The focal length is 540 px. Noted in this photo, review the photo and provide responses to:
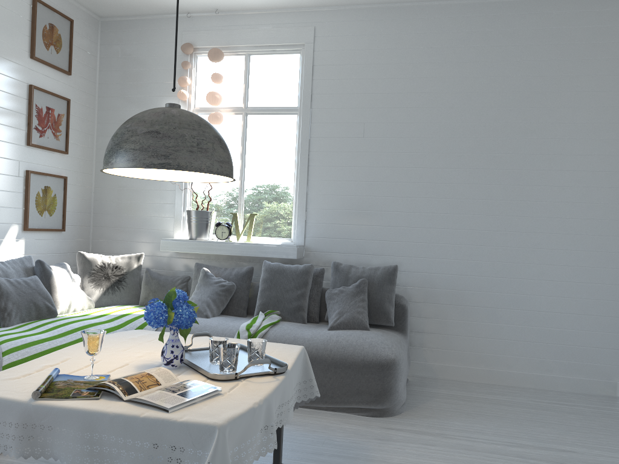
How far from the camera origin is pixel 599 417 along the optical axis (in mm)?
4267

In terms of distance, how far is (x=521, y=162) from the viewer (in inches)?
200

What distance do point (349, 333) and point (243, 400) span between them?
8.08 feet

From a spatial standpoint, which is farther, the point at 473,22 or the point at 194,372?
the point at 473,22

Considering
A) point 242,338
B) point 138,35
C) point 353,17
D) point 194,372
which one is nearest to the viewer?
point 194,372

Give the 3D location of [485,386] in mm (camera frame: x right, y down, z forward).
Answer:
(1647, 1353, 5010)

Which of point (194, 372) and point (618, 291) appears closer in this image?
point (194, 372)

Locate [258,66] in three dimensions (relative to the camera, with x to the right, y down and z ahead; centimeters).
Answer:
(-55, -189, 575)

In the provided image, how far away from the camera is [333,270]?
5.09 meters

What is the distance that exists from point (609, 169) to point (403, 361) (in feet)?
8.74

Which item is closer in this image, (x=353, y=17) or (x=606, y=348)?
(x=606, y=348)

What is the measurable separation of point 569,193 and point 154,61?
4.52 m

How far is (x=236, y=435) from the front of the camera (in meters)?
1.87

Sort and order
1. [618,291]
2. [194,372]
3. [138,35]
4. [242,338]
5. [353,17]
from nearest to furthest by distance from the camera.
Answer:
[194,372], [242,338], [618,291], [353,17], [138,35]

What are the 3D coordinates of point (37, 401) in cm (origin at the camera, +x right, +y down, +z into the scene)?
(-96, 56, 189)

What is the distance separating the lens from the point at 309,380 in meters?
2.95

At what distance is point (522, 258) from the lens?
5098mm

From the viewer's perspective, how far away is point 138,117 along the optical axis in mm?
2288

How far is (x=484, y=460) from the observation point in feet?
10.9

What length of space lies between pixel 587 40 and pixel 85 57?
5124 millimetres

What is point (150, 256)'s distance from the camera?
5977mm

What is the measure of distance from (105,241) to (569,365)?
501cm

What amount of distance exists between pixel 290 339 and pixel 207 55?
3.37 meters
